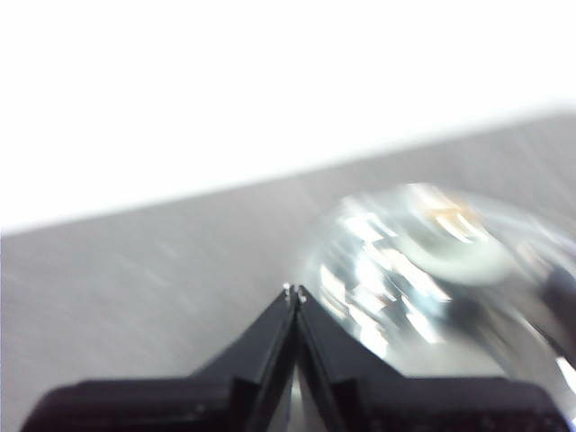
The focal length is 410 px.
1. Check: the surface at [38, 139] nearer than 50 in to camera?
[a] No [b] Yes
[b]
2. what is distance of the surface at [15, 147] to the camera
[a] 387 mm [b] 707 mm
[b]
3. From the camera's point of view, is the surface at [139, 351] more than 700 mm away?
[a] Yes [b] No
[b]
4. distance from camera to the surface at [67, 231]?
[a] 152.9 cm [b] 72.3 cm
[b]
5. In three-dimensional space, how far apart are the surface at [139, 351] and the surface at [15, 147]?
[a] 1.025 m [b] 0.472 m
[b]
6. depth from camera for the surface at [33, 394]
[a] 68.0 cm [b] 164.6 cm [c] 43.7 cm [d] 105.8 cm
[c]
